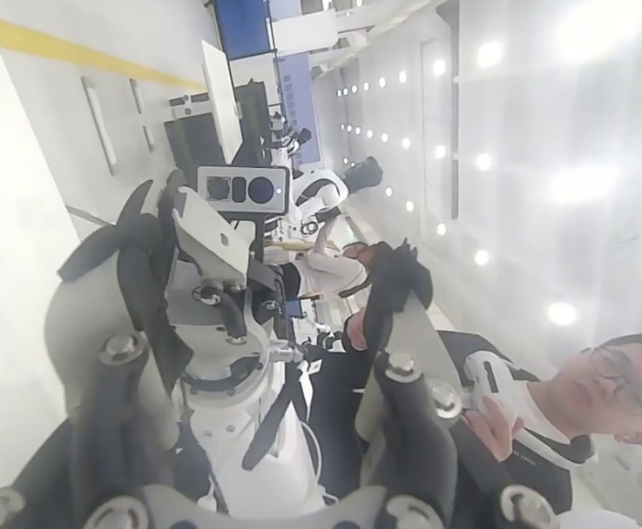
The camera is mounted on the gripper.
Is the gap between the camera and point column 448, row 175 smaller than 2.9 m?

No.

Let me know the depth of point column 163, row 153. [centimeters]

292.0 cm.

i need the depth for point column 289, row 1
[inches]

219.1 in.

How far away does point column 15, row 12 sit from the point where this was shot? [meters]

1.437 m.

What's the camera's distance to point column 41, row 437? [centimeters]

37.7 cm.

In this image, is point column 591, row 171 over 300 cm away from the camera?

Yes.

